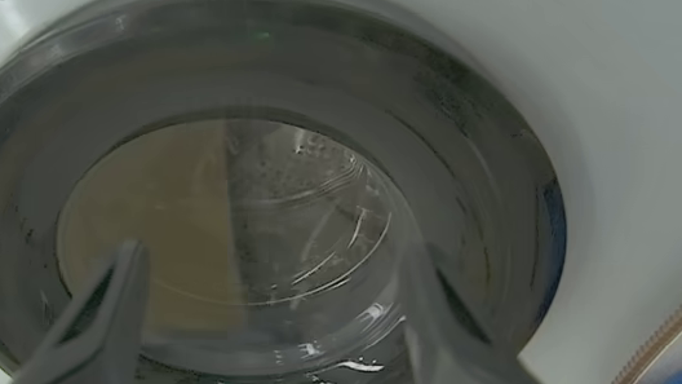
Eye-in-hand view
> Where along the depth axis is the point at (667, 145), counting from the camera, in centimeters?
The depth is 50.7 centimeters.
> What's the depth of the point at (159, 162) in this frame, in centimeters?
The depth is 48.6 centimeters.
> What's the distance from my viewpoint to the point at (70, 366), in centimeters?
Somewhere near 8.1 centimeters.
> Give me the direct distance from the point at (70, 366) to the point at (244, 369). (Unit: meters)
roughly 0.583 meters
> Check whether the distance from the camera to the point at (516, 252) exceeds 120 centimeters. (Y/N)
N
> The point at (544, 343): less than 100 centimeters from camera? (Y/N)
Y
